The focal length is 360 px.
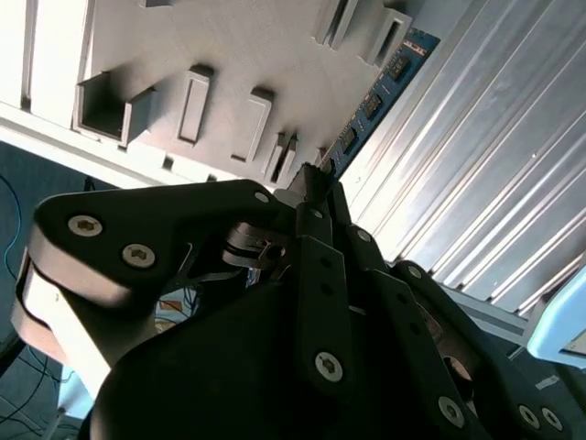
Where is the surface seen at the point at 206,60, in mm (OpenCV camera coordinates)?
(-62, -113, 261)

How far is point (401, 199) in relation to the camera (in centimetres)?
32.4

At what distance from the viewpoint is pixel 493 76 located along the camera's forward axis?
0.27m

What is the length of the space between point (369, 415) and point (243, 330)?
29mm

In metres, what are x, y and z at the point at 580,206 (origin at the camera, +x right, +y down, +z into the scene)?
(0.260, -0.009, 0.324)

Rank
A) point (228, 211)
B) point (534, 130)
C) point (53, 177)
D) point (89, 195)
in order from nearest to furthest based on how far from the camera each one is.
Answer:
1. point (89, 195)
2. point (228, 211)
3. point (534, 130)
4. point (53, 177)

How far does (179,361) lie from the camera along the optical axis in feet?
0.20

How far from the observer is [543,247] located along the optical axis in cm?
34.8

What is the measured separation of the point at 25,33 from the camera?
262 millimetres

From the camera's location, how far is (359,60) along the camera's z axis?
0.26 m

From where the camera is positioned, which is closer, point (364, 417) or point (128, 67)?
point (364, 417)

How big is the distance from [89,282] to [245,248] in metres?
0.05

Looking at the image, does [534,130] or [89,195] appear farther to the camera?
[534,130]

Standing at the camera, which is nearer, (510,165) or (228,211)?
(228,211)

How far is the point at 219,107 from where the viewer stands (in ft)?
0.92

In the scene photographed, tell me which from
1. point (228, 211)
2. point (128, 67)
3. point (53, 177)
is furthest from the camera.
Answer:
point (53, 177)

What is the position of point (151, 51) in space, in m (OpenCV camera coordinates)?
(-0.101, -0.119, 0.259)

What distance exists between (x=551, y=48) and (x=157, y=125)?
29.7cm

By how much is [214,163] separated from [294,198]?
183 mm

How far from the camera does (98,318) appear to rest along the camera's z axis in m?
0.07

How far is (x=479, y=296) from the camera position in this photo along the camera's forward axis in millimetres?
385

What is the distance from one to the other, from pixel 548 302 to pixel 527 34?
0.25 meters

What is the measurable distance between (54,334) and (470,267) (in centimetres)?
36.9
